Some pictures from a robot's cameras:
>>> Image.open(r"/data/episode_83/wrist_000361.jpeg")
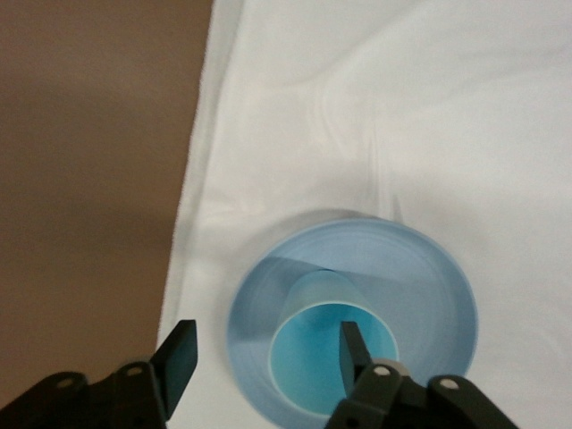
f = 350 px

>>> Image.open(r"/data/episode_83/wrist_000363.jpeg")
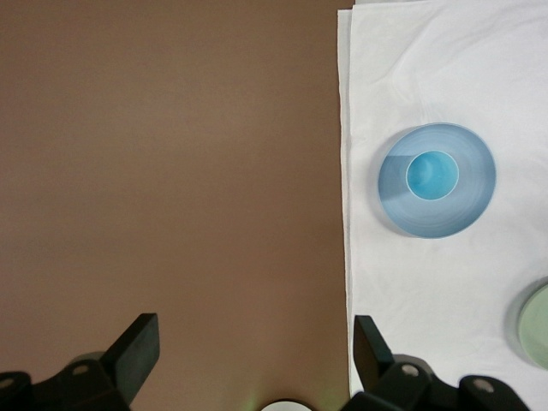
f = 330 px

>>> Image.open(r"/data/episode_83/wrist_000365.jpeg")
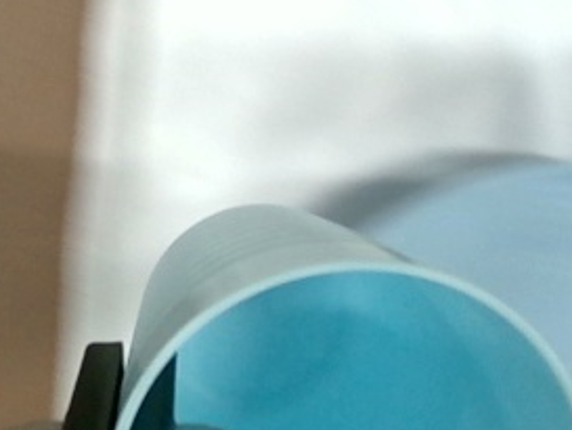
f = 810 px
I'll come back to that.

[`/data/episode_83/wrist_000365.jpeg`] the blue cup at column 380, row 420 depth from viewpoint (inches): 8.0
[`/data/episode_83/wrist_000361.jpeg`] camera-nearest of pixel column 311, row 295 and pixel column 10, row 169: pixel column 311, row 295
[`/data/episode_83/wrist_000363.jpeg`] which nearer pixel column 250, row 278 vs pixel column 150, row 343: pixel column 150, row 343
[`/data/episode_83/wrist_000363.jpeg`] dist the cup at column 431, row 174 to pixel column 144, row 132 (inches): 20.2
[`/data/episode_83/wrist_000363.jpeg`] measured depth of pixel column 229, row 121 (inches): 22.9
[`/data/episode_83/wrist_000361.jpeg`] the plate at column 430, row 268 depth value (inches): 10.8
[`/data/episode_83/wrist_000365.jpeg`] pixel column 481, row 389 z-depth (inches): 7.3
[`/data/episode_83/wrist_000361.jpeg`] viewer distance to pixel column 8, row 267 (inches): 10.8
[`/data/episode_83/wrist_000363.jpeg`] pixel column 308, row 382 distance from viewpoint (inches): 26.4
